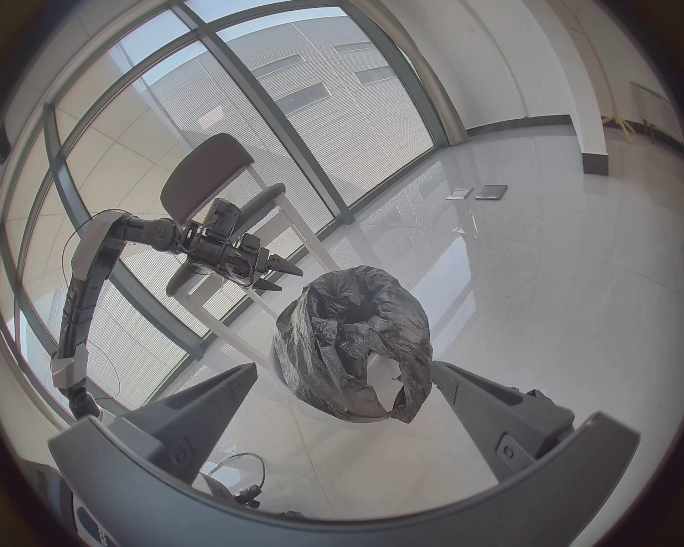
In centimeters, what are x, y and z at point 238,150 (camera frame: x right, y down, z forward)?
(-39.5, -47.0, 55.9)

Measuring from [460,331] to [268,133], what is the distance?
1528 millimetres

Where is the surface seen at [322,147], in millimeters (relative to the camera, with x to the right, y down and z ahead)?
(-142, -953, 1217)

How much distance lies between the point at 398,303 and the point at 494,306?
0.31 metres

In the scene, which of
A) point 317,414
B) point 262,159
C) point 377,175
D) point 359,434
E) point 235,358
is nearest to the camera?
point 359,434

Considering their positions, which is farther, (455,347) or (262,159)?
(262,159)

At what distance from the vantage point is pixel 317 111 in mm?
1126

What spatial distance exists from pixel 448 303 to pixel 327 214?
1.14m

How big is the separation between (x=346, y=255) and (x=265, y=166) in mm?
861

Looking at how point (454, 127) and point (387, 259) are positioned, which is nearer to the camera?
point (387, 259)

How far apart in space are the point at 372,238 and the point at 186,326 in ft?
4.69

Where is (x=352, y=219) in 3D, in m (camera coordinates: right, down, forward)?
(0.077, -0.384, 1.278)

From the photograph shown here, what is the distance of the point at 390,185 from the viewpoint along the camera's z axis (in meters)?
1.44

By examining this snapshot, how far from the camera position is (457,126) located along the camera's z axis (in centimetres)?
131.3

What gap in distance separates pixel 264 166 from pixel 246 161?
633mm

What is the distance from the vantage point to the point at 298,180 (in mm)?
1216

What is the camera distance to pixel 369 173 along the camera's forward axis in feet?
4.66

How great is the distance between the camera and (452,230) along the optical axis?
0.62 meters

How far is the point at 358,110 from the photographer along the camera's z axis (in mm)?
1248

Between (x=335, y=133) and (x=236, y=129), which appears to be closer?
(x=236, y=129)

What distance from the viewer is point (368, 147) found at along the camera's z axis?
1366mm

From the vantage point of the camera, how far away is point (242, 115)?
0.93 meters

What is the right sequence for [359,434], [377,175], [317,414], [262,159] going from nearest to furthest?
[359,434], [317,414], [262,159], [377,175]
